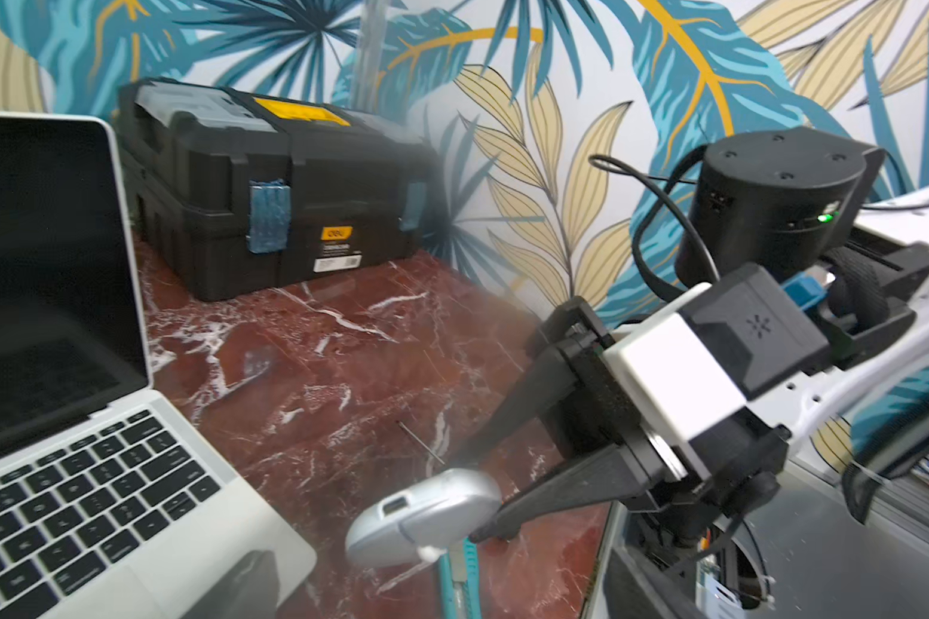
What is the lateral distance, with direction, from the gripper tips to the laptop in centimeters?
Left 24.9 cm

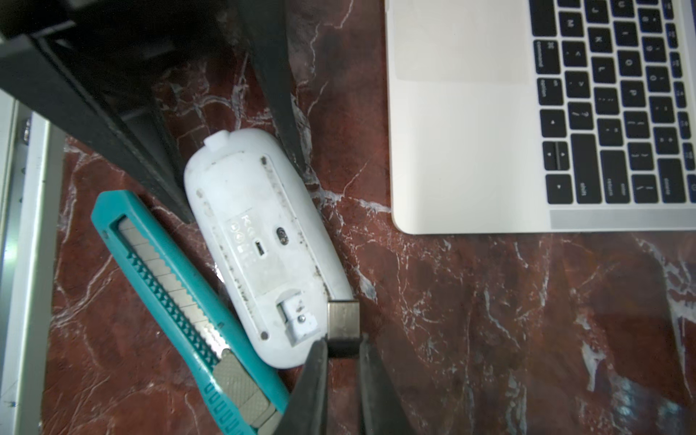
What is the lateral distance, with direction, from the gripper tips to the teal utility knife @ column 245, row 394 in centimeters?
Left 4.7 cm

